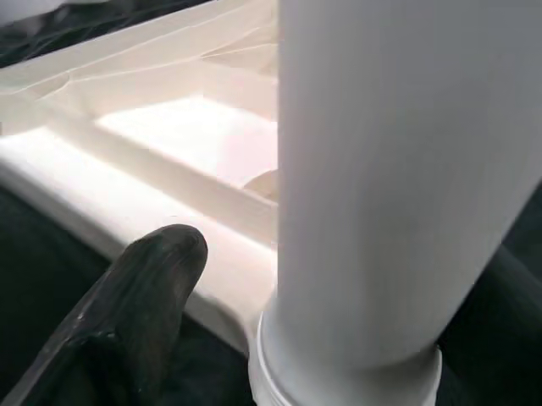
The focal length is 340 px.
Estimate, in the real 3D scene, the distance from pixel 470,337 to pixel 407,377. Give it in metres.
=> 0.015 metres or so.
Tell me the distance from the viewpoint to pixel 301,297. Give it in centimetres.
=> Roughly 6.4 centimetres from the viewpoint.
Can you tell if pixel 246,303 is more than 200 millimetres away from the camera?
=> No
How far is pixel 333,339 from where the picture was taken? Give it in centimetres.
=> 6.3 centimetres or so.
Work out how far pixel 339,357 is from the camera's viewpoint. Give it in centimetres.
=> The depth is 6.5 centimetres.
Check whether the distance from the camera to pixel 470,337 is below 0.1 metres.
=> Yes
